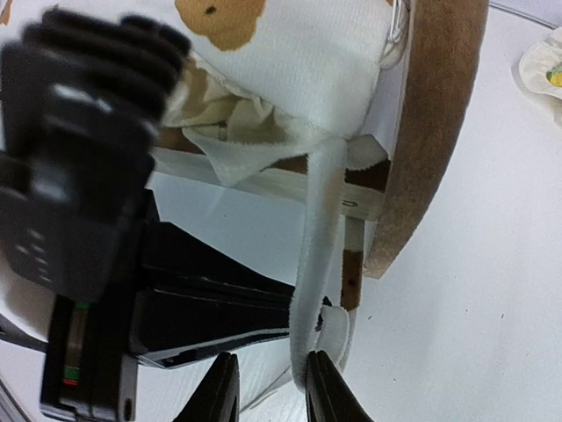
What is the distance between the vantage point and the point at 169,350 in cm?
8.4

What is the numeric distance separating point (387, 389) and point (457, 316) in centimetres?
7.2

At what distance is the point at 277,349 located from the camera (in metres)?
0.204

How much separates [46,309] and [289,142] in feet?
0.305

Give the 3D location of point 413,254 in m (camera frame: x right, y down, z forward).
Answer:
(0.101, 0.031, 0.204)

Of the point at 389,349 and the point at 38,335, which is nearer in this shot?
the point at 38,335

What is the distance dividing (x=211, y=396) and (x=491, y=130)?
29.0 cm

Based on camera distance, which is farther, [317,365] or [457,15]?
[317,365]

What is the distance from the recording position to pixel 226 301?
0.102 meters

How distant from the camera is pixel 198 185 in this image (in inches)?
10.59

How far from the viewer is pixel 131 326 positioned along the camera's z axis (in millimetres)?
82

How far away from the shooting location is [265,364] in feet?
0.661

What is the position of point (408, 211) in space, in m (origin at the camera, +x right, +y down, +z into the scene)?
(0.038, 0.000, 0.080)

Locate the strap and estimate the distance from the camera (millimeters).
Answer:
[320, 229], 83 millimeters

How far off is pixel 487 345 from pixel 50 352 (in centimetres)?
25.0

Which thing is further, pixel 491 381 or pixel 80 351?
pixel 491 381

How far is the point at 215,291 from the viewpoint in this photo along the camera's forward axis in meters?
0.103

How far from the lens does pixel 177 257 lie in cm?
10.1
